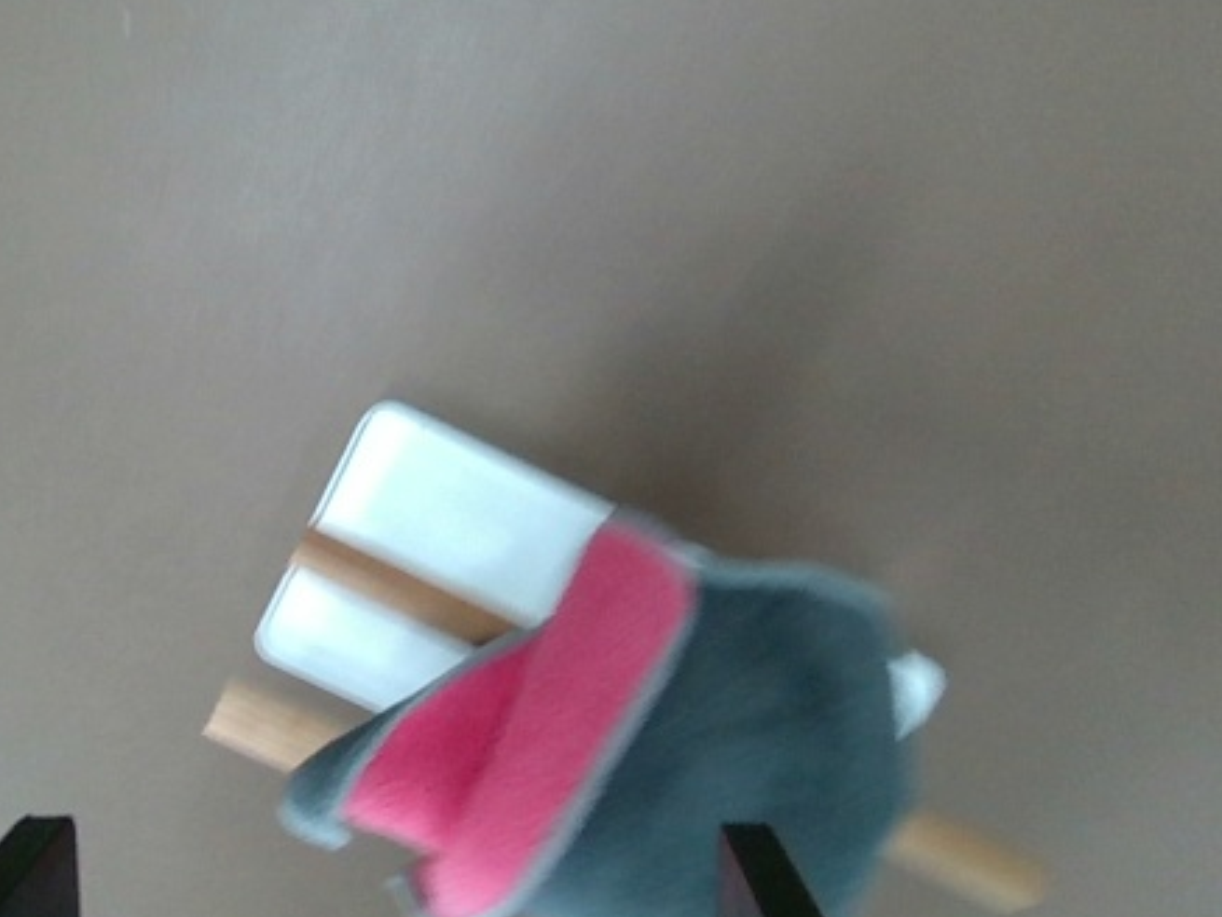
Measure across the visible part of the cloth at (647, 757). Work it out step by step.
True size ≈ 14.0 cm
Endpoints: (410, 699), (896, 819)
Size in the image = √((896 − 410)² + (819 − 699)²) = 501 px
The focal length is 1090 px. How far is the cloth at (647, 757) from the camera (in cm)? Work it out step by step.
Distance from the camera = focal length × true size / size in the image = 1090 × 14.0 / 501 = 30.5 cm
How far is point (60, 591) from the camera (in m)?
0.397
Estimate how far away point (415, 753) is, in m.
0.272
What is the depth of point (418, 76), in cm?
36.8
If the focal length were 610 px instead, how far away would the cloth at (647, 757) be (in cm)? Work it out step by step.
Distance from the camera = focal length × true size / size in the image = 610 × 14.0 / 501 = 17.0 cm
